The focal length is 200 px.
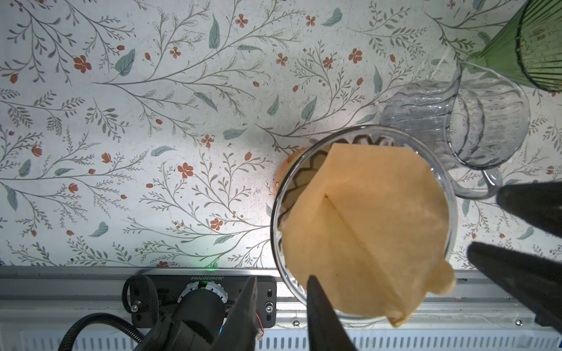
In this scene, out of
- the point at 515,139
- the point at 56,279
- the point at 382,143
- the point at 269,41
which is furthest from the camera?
the point at 56,279

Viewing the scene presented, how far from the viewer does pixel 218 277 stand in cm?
27.6

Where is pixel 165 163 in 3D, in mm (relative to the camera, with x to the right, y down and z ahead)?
(-149, -15, 254)

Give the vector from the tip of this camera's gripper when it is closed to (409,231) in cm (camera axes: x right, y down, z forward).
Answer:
(8.2, -1.8, 3.0)

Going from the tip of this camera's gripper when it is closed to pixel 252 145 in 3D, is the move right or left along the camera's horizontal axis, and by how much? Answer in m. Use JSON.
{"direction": "left", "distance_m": 0.037}

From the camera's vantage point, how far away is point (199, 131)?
0.251 metres

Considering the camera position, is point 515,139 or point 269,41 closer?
point 515,139

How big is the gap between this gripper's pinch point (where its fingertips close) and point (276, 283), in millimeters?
206

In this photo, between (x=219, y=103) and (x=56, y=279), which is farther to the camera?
(x=56, y=279)

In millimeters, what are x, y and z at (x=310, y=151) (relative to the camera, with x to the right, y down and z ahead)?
(16, -12, 108)

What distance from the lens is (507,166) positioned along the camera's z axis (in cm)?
27.9

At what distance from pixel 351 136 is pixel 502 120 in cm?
19.8

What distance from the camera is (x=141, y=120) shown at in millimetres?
246

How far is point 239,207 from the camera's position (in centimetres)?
26.7

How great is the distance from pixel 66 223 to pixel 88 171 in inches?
2.87

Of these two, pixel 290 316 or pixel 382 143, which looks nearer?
pixel 382 143

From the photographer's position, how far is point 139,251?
26.8 cm

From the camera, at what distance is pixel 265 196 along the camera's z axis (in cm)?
26.7

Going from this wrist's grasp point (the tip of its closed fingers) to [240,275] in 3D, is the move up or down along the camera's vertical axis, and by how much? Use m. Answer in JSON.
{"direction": "down", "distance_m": 0.083}

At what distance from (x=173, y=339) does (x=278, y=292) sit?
149 millimetres

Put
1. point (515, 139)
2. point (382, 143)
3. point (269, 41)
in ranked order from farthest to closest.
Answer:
1. point (269, 41)
2. point (515, 139)
3. point (382, 143)

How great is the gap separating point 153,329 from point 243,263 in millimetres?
118

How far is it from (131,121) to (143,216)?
0.379 ft

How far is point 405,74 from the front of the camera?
254mm

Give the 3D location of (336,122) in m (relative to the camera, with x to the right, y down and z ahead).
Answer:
(0.072, -0.065, 0.258)

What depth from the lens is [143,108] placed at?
0.244m
